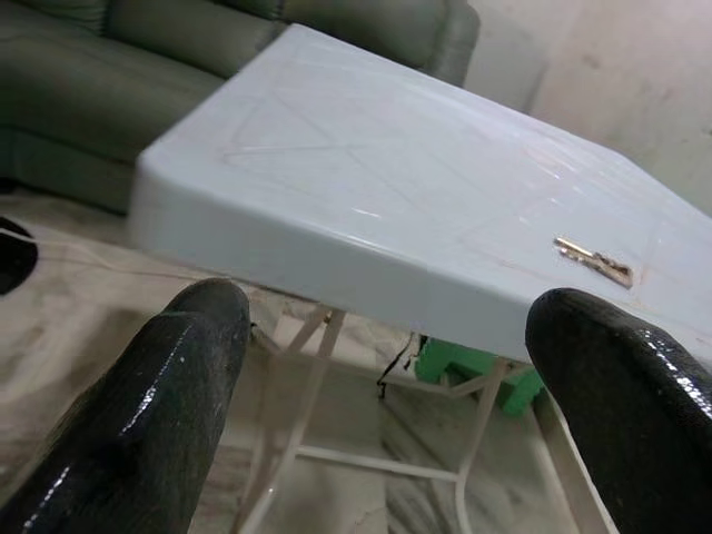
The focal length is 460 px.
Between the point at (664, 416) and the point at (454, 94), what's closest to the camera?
point at (664, 416)
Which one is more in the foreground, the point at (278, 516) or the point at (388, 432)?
point at (278, 516)
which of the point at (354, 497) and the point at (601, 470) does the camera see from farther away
point at (354, 497)
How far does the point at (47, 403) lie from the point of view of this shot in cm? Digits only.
83.1
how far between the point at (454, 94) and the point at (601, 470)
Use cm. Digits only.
78.2
